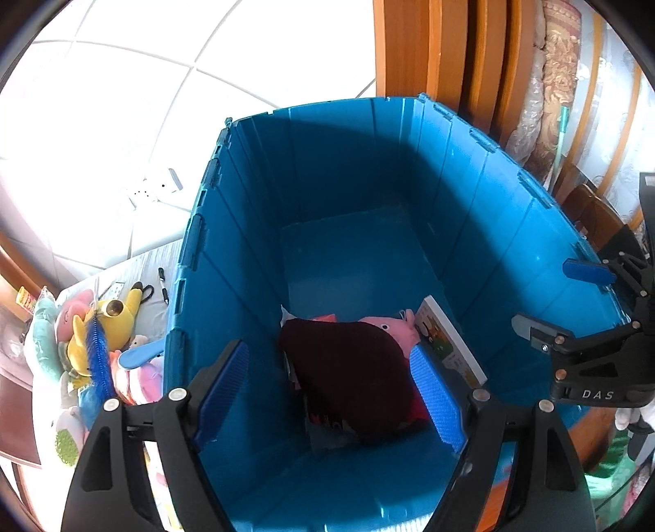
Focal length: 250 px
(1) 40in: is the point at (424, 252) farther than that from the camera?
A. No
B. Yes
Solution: A
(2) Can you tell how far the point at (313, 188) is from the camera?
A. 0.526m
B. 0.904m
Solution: A
